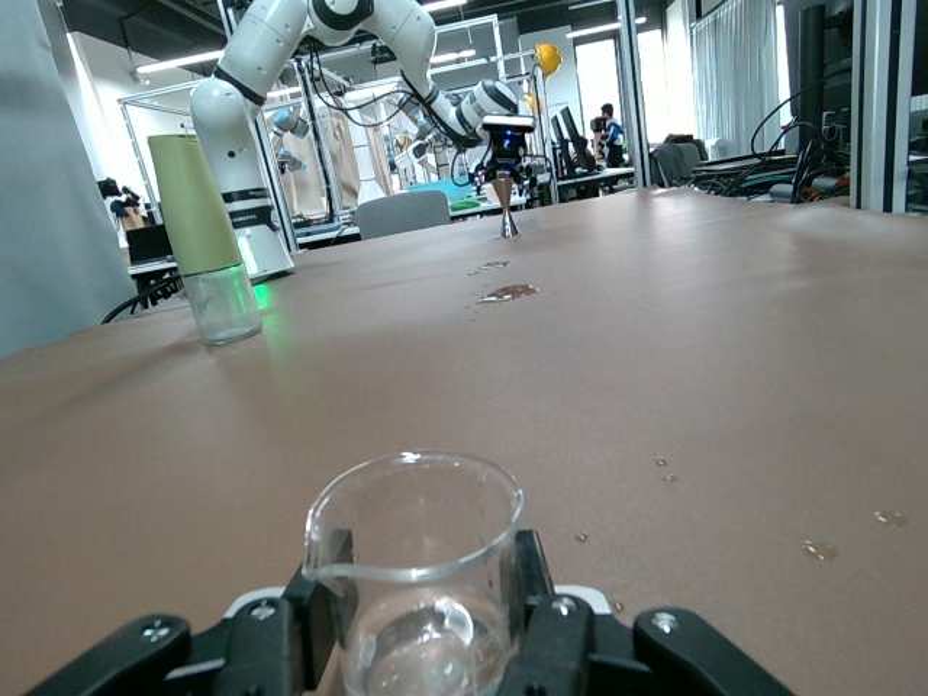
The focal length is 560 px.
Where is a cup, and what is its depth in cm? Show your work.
Pixel: (427, 615)
Opposite edges: (303, 573), (514, 573)
Size in the image = 514 - 303 = 211 px
Real size ~ 5.0 cm
Depth = focal length * real size / size in the image = 560 * 5.0 / 211 = 13.3 cm
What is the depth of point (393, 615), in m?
0.128
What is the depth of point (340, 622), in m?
0.133
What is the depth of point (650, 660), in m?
0.102
